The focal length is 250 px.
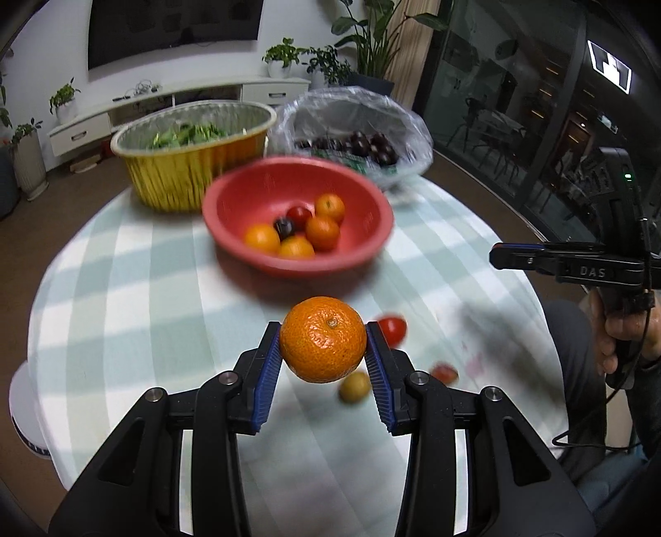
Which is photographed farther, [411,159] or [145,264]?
[411,159]

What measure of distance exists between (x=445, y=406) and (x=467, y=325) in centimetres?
22.4

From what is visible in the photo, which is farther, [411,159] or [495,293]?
[411,159]

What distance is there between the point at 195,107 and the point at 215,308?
379mm

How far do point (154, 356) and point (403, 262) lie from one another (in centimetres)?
28.2

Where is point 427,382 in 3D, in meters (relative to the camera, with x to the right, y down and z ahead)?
(0.035, 0.039, 0.074)

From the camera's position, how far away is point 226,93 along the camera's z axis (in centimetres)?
153.8

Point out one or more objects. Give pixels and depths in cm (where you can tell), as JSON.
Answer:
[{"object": "red plastic bowl", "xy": [231, 231]}, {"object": "checked green-and-white tablecloth", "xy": [124, 298], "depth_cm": 19.7}, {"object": "round orange mandarin", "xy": [323, 339], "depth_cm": 9.7}]

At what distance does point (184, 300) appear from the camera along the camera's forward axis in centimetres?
21.3

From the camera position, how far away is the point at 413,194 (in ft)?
1.399

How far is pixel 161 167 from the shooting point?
0.231 m

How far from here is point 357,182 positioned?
0.301 m

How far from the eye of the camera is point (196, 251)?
0.255 m

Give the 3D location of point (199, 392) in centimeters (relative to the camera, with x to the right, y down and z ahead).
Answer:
(-4.0, 4.1, 6.8)

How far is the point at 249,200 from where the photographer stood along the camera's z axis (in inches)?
11.71

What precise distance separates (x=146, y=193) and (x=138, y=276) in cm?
11.9

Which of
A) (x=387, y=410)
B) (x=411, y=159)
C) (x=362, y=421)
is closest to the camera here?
(x=387, y=410)

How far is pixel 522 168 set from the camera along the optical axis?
171.1 centimetres
